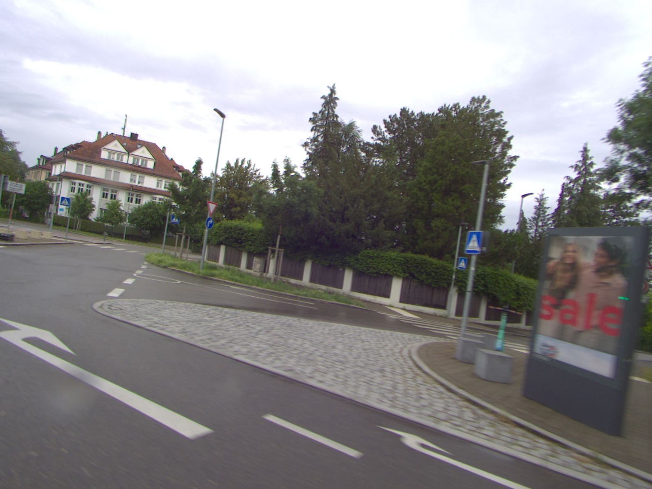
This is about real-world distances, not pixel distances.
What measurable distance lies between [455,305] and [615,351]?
17.6 meters

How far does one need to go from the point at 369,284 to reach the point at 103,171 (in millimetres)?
59575

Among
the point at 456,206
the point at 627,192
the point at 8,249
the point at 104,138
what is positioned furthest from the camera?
the point at 104,138

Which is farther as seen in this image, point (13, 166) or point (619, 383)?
point (13, 166)

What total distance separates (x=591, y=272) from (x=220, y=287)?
46.1 feet

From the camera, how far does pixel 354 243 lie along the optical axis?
2307 cm

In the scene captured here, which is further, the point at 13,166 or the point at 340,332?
the point at 13,166

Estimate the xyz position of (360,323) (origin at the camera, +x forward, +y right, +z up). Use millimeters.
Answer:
(13310, 1138, -2521)

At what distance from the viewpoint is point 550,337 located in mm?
5978

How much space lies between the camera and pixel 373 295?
22338 mm

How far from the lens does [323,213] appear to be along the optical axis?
929 inches

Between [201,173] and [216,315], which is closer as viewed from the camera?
[216,315]

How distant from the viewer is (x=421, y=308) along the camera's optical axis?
21.9 meters

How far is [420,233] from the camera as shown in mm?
23575

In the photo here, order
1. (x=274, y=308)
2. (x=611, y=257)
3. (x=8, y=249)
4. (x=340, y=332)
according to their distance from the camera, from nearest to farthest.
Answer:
(x=611, y=257)
(x=340, y=332)
(x=274, y=308)
(x=8, y=249)

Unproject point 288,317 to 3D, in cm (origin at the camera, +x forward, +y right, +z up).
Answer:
(1188, -112, -209)

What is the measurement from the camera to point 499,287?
945 inches

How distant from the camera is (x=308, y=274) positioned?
81.4 feet

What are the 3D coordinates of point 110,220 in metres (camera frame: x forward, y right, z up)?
(60.64, -33.21, 3.52)

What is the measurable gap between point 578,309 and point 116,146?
73944mm

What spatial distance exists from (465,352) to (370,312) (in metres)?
9.86

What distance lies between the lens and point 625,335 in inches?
197

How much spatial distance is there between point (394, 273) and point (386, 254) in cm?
112
